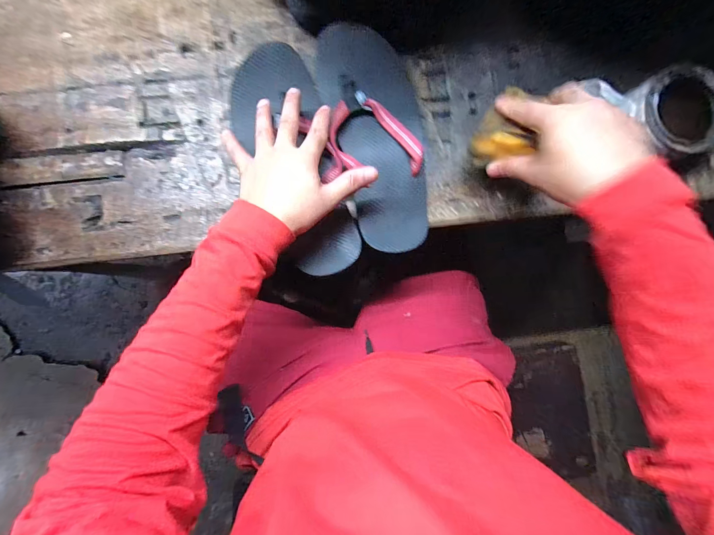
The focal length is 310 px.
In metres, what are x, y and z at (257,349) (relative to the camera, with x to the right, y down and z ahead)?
(-0.147, 0.121, 0.454)

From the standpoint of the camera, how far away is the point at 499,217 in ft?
1.311

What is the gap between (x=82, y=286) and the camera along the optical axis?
100.5cm

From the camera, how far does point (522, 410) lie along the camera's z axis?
1.852ft

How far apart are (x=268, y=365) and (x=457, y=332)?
0.277m

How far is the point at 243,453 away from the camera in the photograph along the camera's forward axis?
407 millimetres

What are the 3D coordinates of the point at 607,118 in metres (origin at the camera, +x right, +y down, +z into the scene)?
(0.195, -0.116, 0.239)

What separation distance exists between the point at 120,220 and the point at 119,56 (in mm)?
197

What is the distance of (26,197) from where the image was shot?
1.195 ft

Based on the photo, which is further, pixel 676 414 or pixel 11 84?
pixel 11 84

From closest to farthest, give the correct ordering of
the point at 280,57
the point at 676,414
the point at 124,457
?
the point at 124,457 < the point at 676,414 < the point at 280,57

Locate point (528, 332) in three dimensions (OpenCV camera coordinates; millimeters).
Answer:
(697, 263, 1249)

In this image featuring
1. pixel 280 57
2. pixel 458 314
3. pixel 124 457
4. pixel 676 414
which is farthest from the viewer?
pixel 458 314

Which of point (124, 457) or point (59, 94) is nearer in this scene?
point (124, 457)

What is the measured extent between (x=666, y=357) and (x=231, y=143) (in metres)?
0.433

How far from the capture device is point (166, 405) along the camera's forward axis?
227 millimetres

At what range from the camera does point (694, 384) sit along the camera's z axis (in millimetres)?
220

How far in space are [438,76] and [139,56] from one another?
369 mm

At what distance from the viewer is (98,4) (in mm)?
368

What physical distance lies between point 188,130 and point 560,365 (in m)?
0.702

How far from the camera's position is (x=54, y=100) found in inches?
14.36

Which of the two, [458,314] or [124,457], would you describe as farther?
[458,314]

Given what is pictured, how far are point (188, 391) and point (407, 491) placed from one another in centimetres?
18.3
